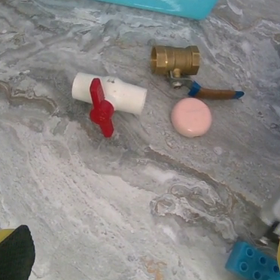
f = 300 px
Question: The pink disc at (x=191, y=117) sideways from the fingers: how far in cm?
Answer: Right: 4.6 centimetres.

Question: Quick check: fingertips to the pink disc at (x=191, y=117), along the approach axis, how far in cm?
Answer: Around 25.6 centimetres.

